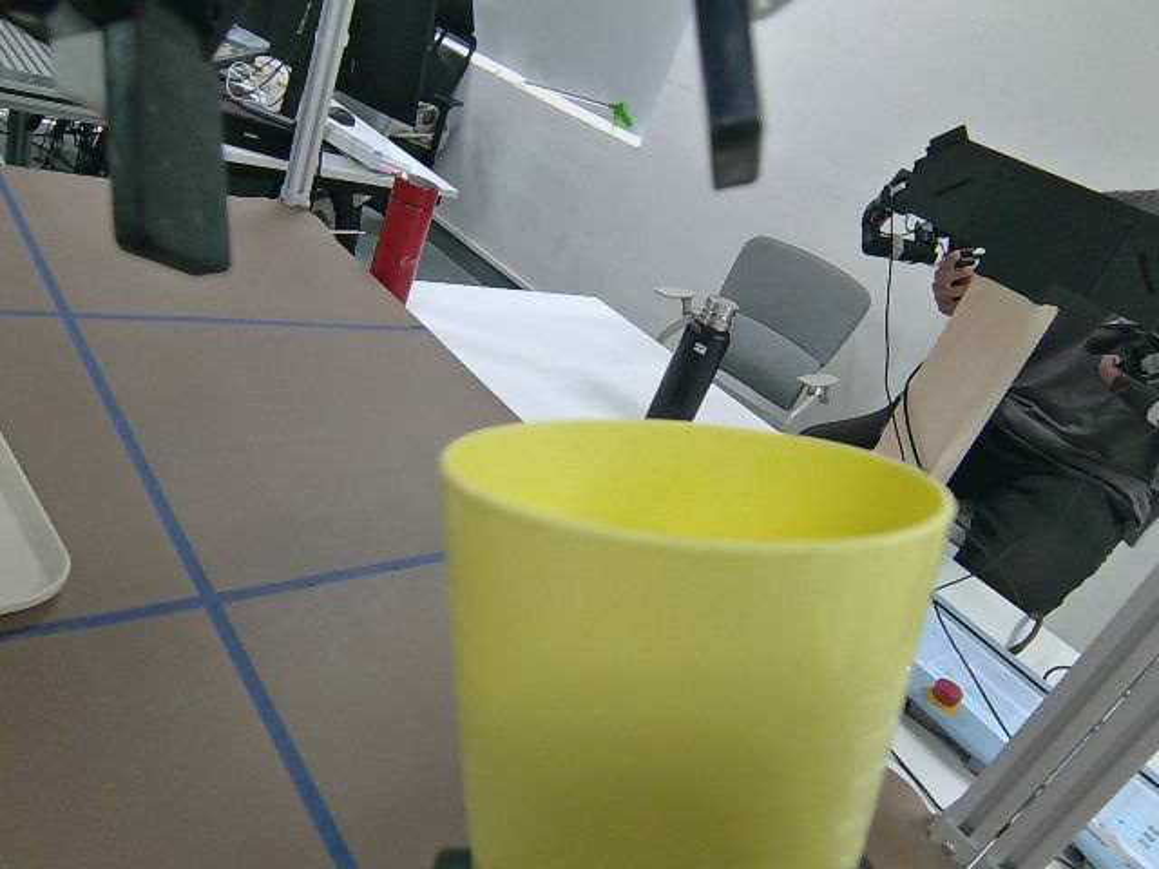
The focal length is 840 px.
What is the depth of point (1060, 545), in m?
1.360
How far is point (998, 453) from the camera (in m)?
1.552
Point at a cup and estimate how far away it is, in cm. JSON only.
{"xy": [690, 601], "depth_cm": 11.4}
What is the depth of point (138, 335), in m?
0.801
